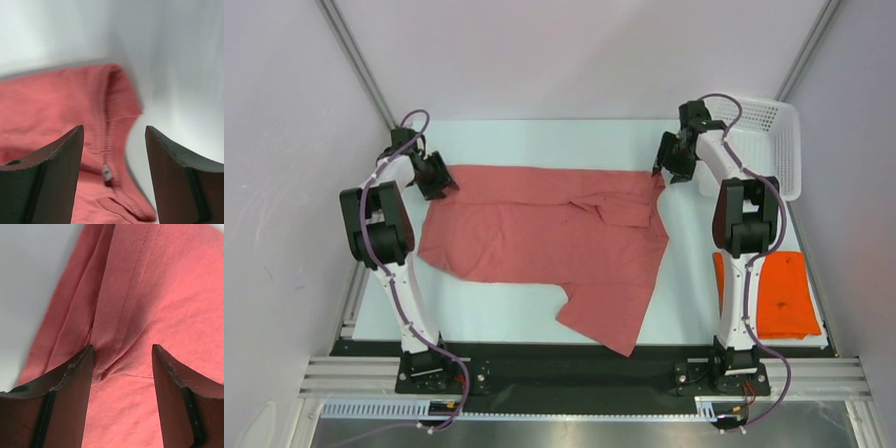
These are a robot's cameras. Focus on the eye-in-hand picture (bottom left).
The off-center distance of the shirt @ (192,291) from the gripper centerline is 5.5 cm to the right.
